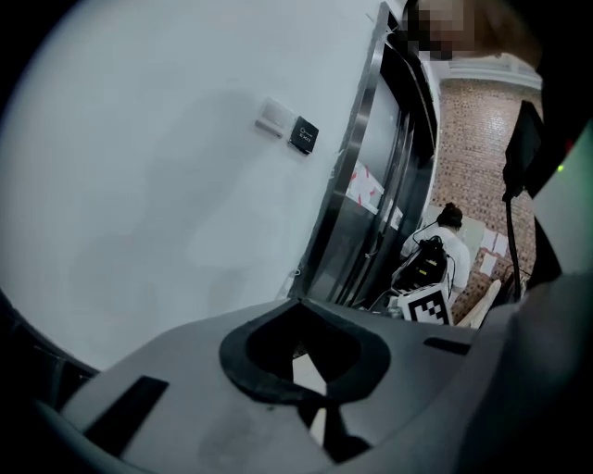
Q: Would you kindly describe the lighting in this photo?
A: Dim, with dark corners
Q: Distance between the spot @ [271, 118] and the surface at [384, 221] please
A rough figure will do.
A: A string stretched from the spot @ [271, 118] to the surface at [384, 221] would measure 140 centimeters.
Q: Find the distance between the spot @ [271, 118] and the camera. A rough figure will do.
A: The spot @ [271, 118] sits 30 centimeters from the camera.
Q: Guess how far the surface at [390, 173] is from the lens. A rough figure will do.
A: The camera sees the surface at [390, 173] at a depth of 114 centimeters.
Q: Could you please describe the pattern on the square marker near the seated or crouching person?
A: It has a blocky black-and-white pattern, like a printed tracking marker.
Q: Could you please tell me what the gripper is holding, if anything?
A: Nothing that can be seen
